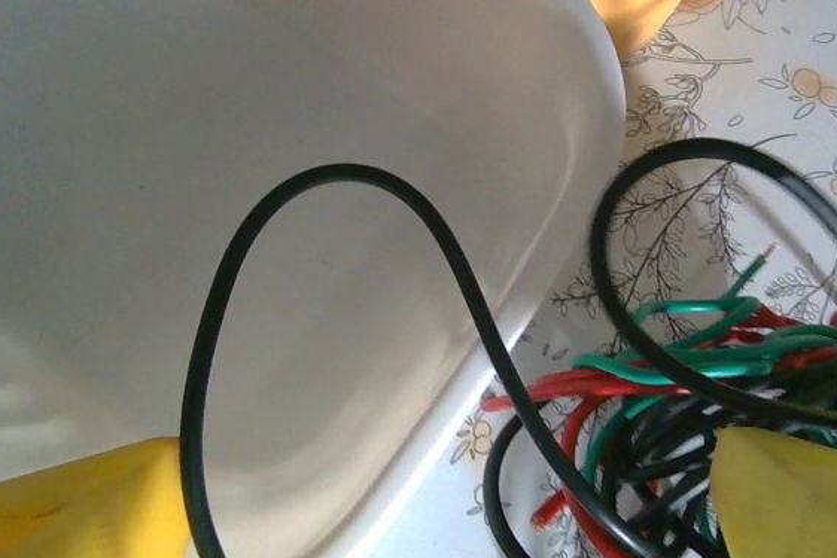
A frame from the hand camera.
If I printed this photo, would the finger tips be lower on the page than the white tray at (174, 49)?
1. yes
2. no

1. yes

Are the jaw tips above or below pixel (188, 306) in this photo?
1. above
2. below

2. below

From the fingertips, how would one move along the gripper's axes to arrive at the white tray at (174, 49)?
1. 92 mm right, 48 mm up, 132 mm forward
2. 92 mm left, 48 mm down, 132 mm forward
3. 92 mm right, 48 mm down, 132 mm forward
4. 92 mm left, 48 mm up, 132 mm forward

4. 92 mm left, 48 mm up, 132 mm forward

